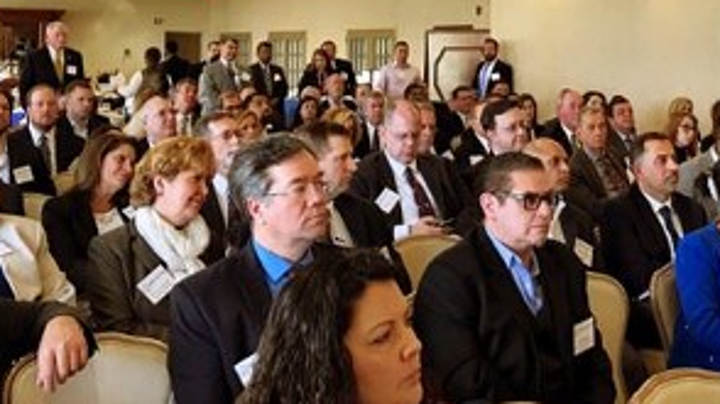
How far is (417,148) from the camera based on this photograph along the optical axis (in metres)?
6.18

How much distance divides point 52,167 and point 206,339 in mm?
4934

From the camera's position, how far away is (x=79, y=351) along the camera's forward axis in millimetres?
2850

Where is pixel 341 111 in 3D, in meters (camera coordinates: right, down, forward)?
(-0.11, -0.56, 7.34)

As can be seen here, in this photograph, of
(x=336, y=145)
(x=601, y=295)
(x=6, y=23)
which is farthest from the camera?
(x=6, y=23)

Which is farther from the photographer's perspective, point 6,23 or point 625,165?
point 6,23

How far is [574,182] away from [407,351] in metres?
5.12

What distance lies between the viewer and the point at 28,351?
10.1ft

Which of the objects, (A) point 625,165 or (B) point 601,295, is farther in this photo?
(A) point 625,165

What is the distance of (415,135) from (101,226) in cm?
189

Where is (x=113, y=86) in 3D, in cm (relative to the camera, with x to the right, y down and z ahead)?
(-367, -174, 1821)

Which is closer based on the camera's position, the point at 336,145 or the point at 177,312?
the point at 177,312

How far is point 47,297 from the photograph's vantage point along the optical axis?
408 cm

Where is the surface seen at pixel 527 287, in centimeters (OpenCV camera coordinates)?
(49, 25, 341)

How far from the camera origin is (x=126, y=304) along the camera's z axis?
4.02 metres

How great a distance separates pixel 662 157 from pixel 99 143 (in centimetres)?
235

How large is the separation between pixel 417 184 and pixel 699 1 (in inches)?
268

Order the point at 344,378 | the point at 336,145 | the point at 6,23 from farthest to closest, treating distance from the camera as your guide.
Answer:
the point at 6,23, the point at 336,145, the point at 344,378

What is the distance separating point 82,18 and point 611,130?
17210 millimetres

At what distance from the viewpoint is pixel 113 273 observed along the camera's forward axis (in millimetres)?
4014

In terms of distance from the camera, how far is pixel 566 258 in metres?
3.56

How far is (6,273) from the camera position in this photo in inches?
159

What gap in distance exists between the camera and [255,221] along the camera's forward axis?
10.2ft
